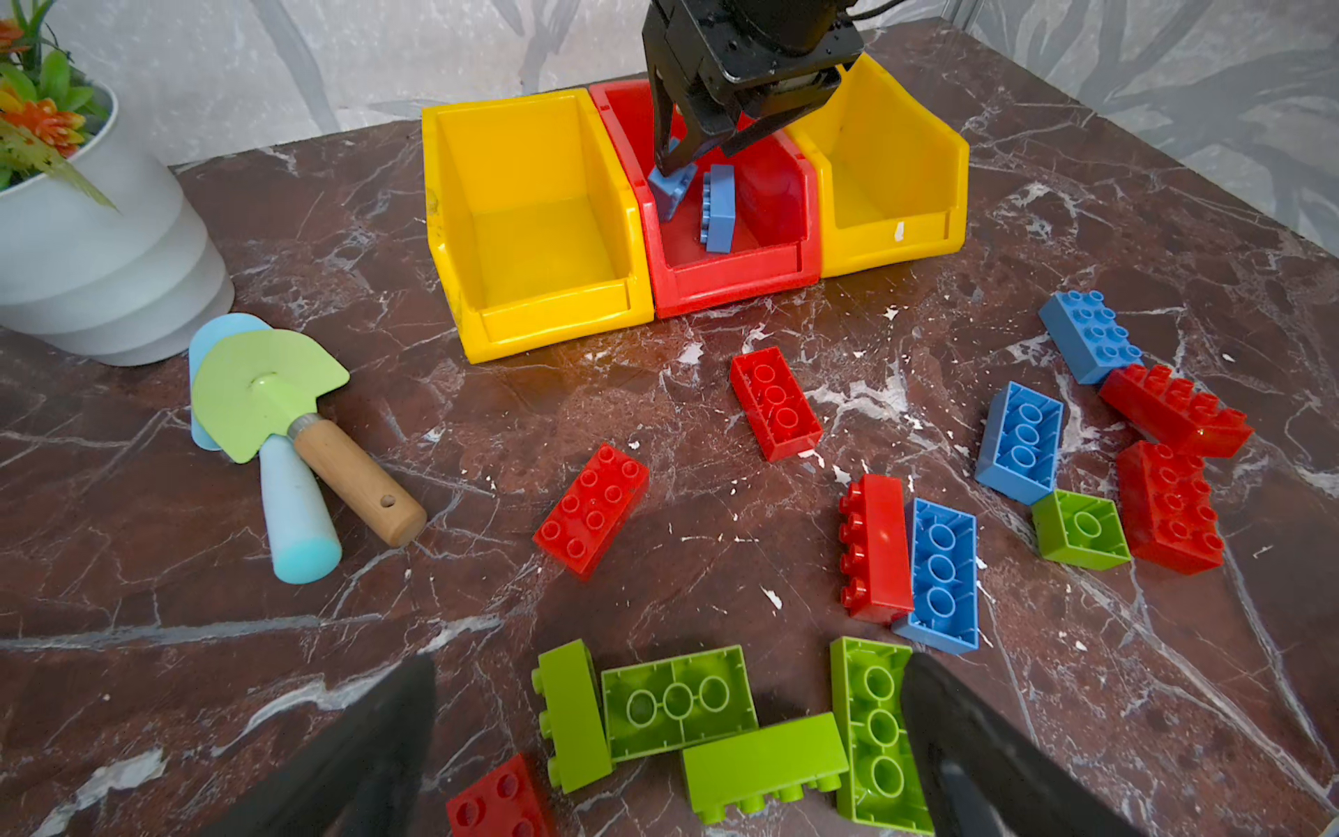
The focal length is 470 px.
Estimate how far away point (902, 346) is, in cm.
33.9
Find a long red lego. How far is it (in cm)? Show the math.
Pixel: (876, 562)
Edge pixels: (846, 551), (907, 548)
Size in pixels = sqrt((907 - 846)^2 + (551 - 548)^2) = 61 px
Actual size: about 2.9 cm
Distance from the camera = focal length * actual size / size in pixels = 470 * 2.9 / 61 = 22.3 cm
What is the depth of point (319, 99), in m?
0.45
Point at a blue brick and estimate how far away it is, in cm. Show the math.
Pixel: (1090, 338)
Edge pixels: (1067, 292), (1111, 370)
Size in pixels = sqrt((1111 - 1067)^2 + (370 - 292)^2) = 90 px
Actual size: about 6.0 cm
Distance from the camera = focal length * actual size / size in pixels = 470 * 6.0 / 90 = 31.3 cm
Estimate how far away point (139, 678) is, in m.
0.22
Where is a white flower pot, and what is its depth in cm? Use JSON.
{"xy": [114, 280], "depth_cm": 26.0}
